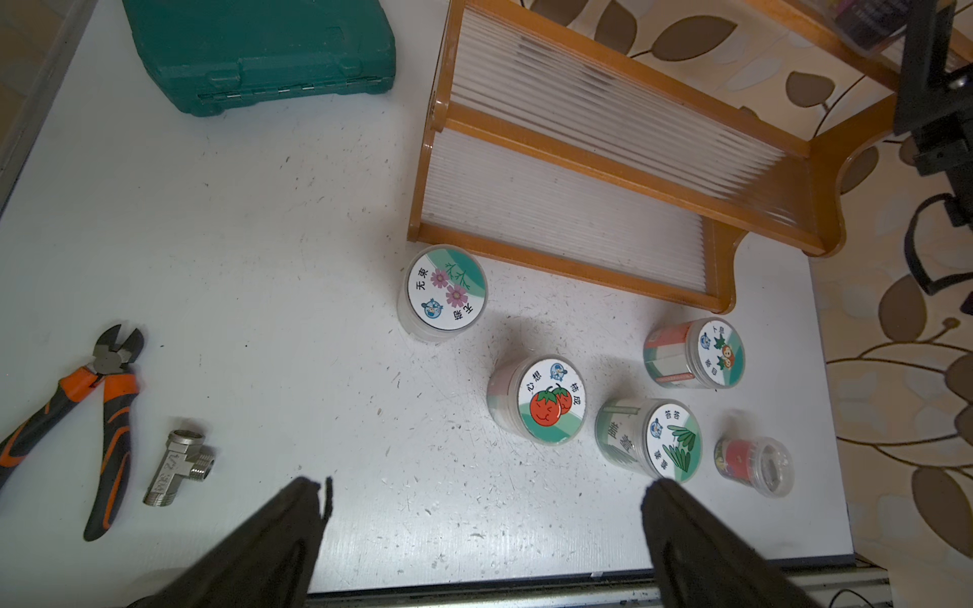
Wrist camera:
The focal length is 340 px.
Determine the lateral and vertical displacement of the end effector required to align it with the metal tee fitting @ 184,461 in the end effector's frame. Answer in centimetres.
Left 25.6 cm, then down 15.4 cm
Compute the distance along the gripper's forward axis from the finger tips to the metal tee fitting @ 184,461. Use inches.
5.4 in
